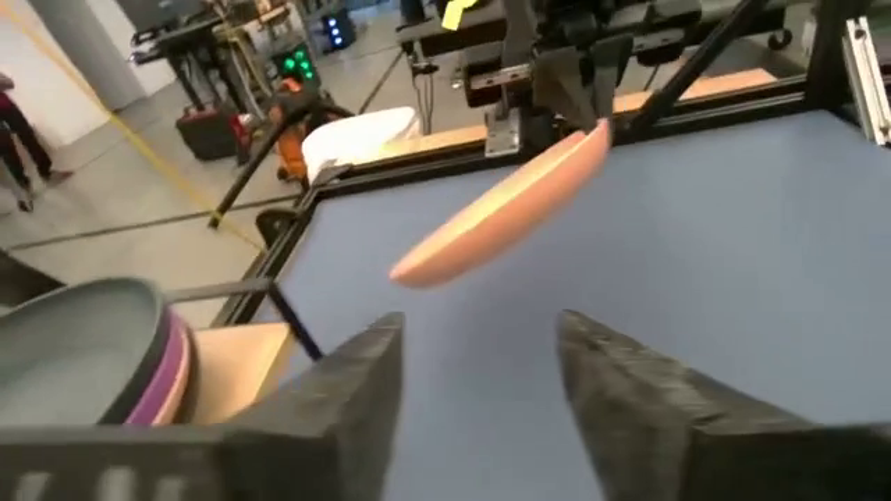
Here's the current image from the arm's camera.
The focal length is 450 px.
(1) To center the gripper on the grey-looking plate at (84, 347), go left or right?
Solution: Left.
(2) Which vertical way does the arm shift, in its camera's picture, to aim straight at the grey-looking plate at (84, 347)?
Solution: Down.
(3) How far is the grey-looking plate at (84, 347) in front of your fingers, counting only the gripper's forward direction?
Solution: 119 millimeters.
